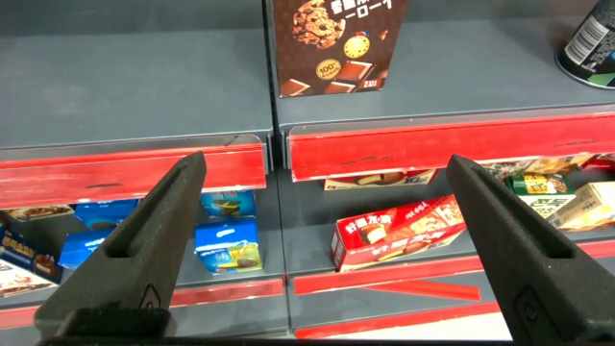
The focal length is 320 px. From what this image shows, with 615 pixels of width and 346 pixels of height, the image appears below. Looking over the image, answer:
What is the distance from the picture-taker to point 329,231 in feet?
2.196

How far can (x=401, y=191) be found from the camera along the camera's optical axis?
72.2 centimetres

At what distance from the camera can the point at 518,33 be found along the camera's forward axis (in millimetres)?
346

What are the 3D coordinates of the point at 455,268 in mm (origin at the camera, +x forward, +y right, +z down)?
(673, 322, 209)

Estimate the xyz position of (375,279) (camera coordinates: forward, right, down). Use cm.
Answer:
(65.2, 14.4, 22.4)

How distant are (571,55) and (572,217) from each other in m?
0.497

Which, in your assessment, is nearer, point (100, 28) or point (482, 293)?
point (100, 28)

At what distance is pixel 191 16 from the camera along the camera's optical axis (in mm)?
337

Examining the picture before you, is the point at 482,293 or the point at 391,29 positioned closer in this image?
the point at 391,29

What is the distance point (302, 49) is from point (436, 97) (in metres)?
0.136

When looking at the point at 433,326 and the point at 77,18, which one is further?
the point at 433,326

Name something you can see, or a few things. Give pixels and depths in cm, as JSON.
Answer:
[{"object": "cookie box", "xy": [336, 43], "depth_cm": 24.4}]

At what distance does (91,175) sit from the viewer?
24.1 cm

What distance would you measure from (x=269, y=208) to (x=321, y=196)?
119 millimetres

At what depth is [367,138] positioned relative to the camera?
0.276 meters

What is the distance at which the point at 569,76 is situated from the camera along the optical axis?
310 millimetres

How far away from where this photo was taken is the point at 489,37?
34.1 centimetres

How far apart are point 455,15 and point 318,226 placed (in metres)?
0.457
